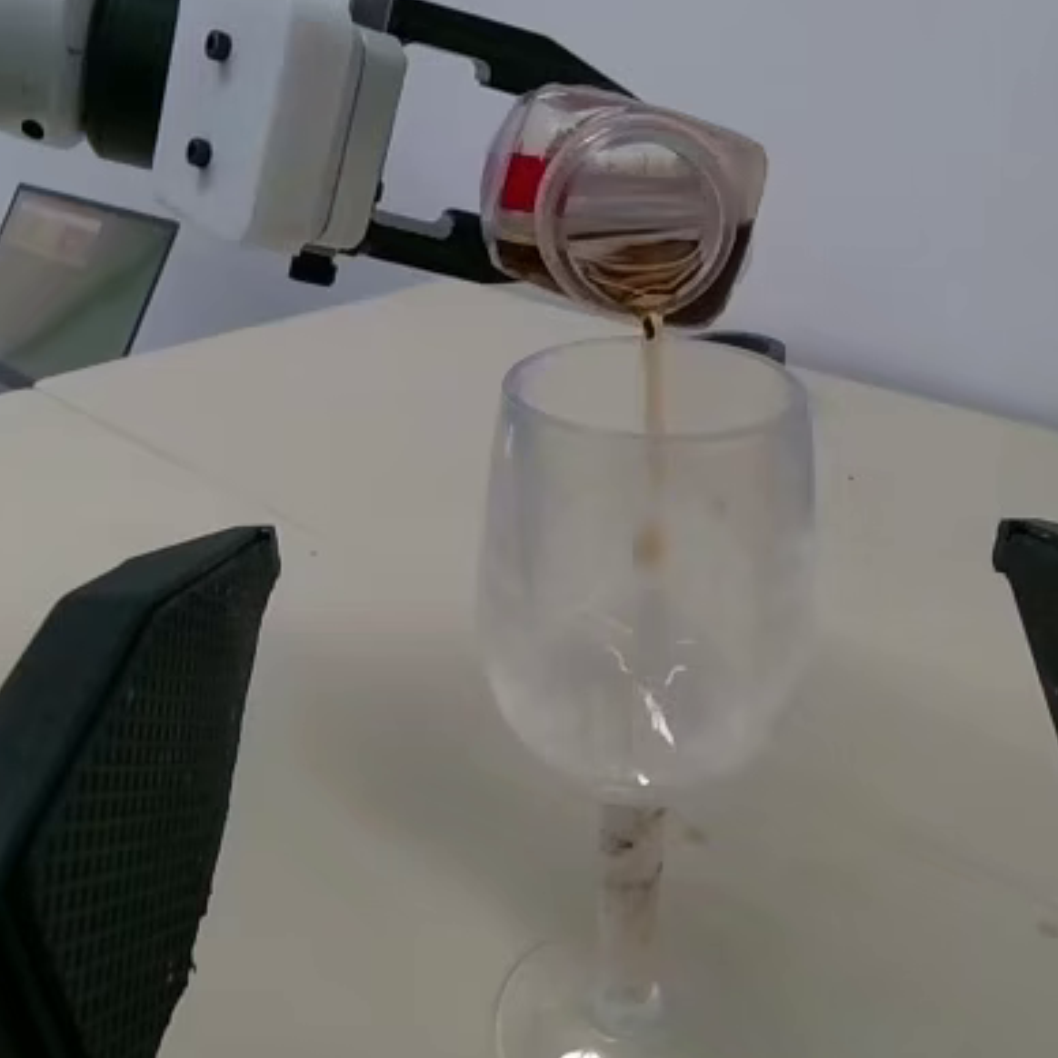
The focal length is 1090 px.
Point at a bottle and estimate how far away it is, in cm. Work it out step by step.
Pixel: (617, 205)
Edges: (487, 165), (748, 245)
Apparent size = √((748 - 487)² + (245 - 165)²) = 273 px
Physical size ≈ 5.4 cm
Distance = focal length × physical size / apparent size = 1090 × 5.4 / 273 = 21.6 cm
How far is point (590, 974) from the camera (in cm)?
29.2
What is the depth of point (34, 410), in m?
0.687
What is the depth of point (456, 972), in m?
0.294
